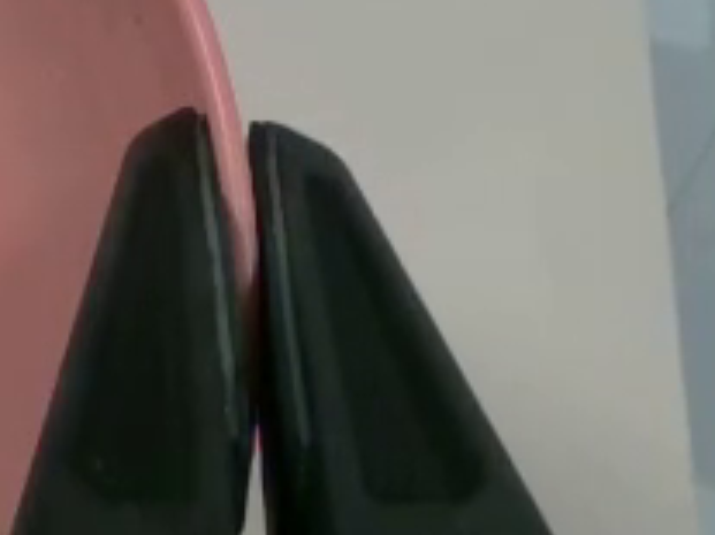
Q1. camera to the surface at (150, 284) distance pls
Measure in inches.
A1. 3.5in

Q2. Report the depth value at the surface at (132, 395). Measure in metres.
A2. 0.082m

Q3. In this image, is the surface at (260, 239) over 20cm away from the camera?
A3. no

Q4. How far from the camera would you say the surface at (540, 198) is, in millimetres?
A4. 468mm

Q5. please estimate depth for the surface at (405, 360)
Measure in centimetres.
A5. 8.8cm

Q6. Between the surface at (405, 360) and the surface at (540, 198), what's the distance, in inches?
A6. 15.2in

